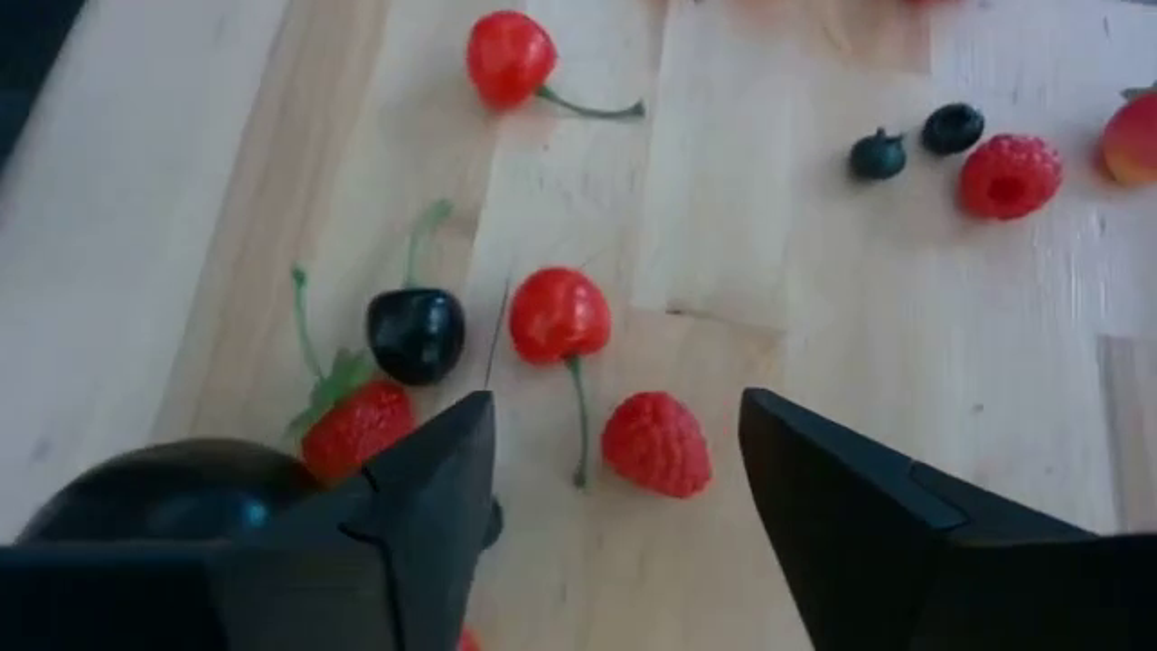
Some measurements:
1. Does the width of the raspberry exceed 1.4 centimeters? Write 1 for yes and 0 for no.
1
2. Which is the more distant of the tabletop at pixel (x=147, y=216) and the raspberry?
the tabletop
